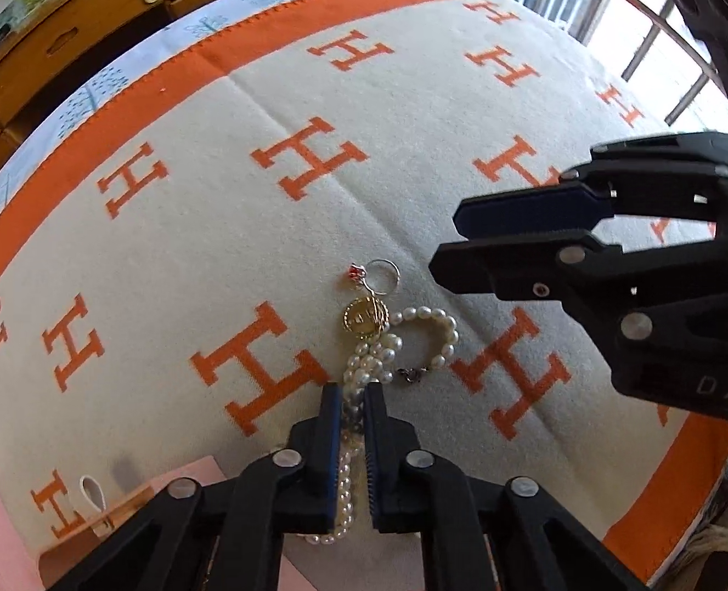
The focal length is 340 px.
Question: Checking: how far is the point at 515,369 from the point at 77,238 (inches)? Leave out the unit.
Answer: 10

Question: In terms of depth, which comes first from the camera: the point at 587,191 or the point at 179,308?
Answer: point at 587,191

Question: The point at 426,397 and the point at 174,105: which one is nearer to the camera?
Answer: point at 426,397

Question: Not the pixel distance, the real one: how far is the point at 179,308 from the point at 587,191 (inches)? Leave out the unit.
Answer: 7

Question: How distant is the point at 266,482 from the point at 174,105 (inches)? Leave out the unit.
Answer: 9

Question: Depth estimate for the point at 515,369, please. Report lengths in inches. Leave out the unit.
Answer: 5

Question: Does the point at 77,238 appear deeper in the image than the point at 266,482? True or false?
Answer: true

